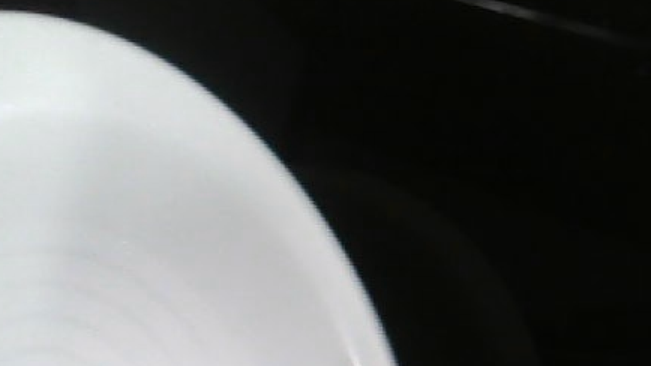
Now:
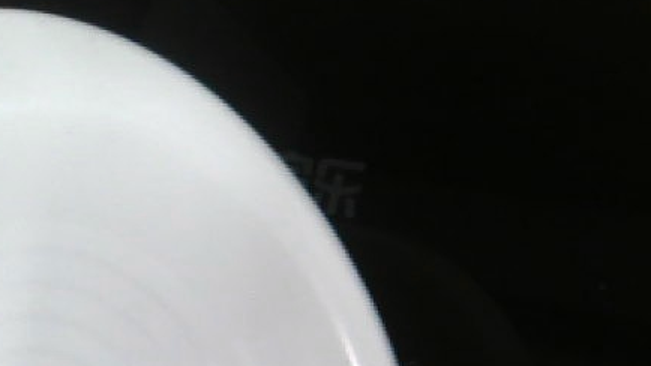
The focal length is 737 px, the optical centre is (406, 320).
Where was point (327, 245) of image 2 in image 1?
moved
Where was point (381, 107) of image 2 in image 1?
out of view
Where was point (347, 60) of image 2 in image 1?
out of view
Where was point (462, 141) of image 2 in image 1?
out of view
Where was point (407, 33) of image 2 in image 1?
out of view
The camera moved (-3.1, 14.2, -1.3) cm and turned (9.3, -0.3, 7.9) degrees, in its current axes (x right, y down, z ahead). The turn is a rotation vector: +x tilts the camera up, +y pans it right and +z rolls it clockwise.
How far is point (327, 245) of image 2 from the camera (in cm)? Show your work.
Same point in image 1: it moved, so can't triangulate
Depth ~ 12.0 cm
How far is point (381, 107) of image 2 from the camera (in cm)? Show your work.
Same point in image 1: out of view, so can't triangulate
Depth ~ 19.2 cm
